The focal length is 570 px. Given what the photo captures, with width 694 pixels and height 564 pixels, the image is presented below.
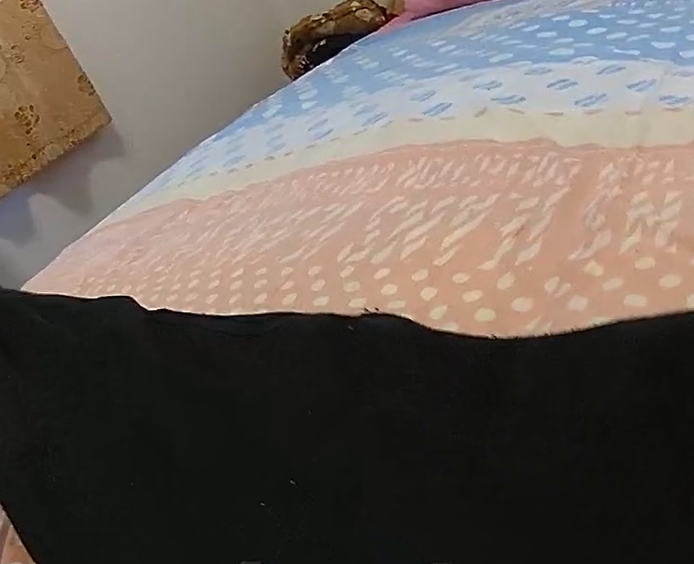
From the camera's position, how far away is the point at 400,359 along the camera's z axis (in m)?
0.189

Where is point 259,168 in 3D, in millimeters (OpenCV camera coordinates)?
(-92, -124, 605)

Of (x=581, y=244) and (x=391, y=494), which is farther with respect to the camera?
(x=581, y=244)

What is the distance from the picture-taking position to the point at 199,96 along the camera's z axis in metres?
1.877

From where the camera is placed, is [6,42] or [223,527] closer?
[223,527]

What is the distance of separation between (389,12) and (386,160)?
1697 millimetres

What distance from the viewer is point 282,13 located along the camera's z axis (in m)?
2.156

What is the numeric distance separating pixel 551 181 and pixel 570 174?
1.3 cm

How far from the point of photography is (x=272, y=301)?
13.06 inches

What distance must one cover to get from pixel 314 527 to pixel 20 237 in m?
1.556

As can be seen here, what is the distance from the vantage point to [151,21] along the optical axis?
172.8 centimetres

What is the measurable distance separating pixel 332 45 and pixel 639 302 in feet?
5.745

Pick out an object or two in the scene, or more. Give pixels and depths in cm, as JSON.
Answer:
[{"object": "bedspread", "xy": [614, 191], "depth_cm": 29.0}]

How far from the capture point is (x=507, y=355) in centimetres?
17.4

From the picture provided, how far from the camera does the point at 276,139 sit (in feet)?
2.260

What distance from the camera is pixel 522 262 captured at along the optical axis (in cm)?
26.6

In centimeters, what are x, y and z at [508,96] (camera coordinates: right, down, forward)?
(14.2, -17.4, 48.9)

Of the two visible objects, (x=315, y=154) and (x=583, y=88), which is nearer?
(x=583, y=88)
